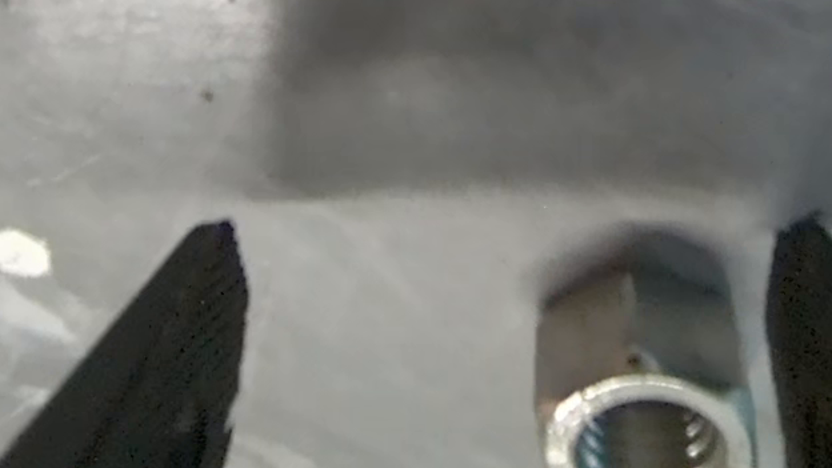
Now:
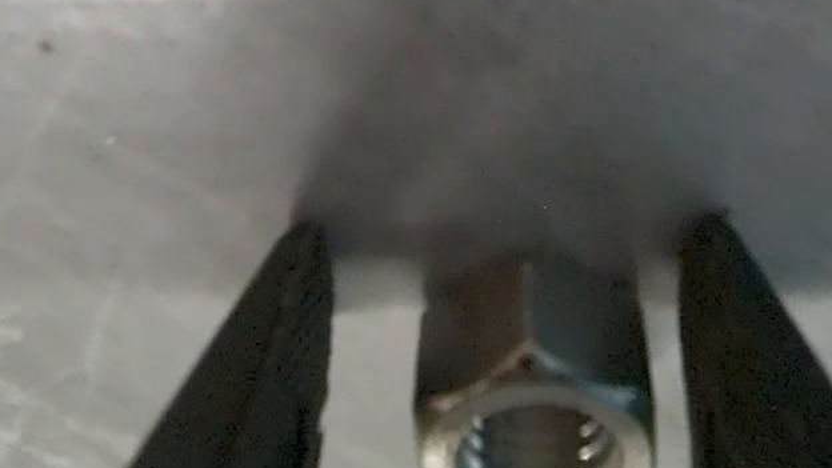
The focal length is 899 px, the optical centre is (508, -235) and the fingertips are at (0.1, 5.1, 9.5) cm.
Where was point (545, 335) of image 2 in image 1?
[649, 340]
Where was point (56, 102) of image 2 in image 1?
[217, 143]
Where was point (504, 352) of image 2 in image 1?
[613, 356]
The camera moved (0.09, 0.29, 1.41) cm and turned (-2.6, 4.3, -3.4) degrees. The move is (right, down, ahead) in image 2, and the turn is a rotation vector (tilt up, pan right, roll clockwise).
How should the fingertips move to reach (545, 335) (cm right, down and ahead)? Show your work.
In image 1: (649, 340)
Lens distortion: small
With the camera's turn undone = (649, 340) rotated by (2.6, -4.3, 3.4) degrees = (546, 285)
Parallax in y = 285 − 335 = -50 px
Pixels from centre = 285 − (-235) = 520 px
Depth = (focal length × move down − pixels from centre × move ahead) ÷ parallax = (899 × 0.29 − 520 × 1.41) ÷ (-50) = (260.71 − 733.2) ÷ (-50) = -472.49 ÷ (-50) = 9.4 cm
Right of the camera ≈ 0.4 cm
Down from the camera ≈ 5.6 cm
Offset = (right, down, depth) − fingertips = (0.4, 5.6, 9.4) − (0.1, 5.1, 9.5) = (0.3, 0.5, -0.1) cm
Would the fingertips close on that exact spot? yes
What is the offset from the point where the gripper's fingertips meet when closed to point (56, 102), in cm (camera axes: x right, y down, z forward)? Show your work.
In image 1: (217, 143)
Lens distortion: small
With the camera's turn undone = (217, 143) rotated by (2.6, -4.3, 3.4) degrees = (125, 86)
Parallax in x = 125 − 56 = 69 px
Pixels from centre = 125 − 508 = -383 px
Depth = (focal length × move right − pixels from centre × move ahead) ÷ parallax = (899 × 0.09 − (-383) × 1.41) ÷ 69 = (80.91 − (-540.03)) ÷ 69 = 620.94 ÷ 69 = 9.0 cm
Right of the camera ≈ -4.5 cm
Down from the camera ≈ 3.2 cm
Offset = (right, down, depth) − fingertips = (-4.5, 3.2, 9.0) − (0.1, 5.1, 9.5) = (-4.6, -1.9, -0.5) cm
Would the fingertips close on that exact spot? no
